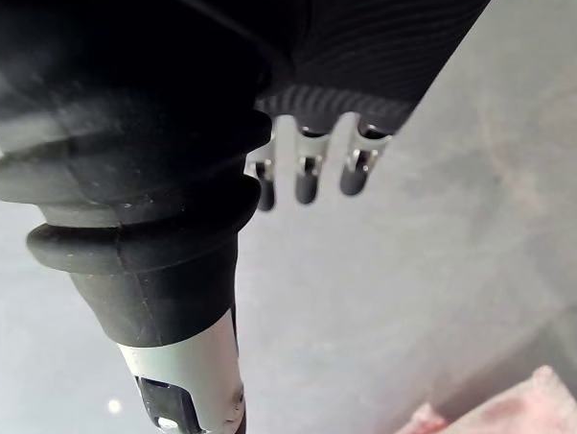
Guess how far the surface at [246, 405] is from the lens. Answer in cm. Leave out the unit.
34.5
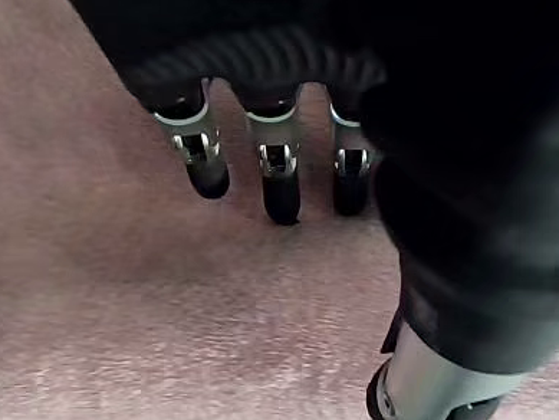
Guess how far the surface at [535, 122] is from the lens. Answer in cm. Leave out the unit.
4.9
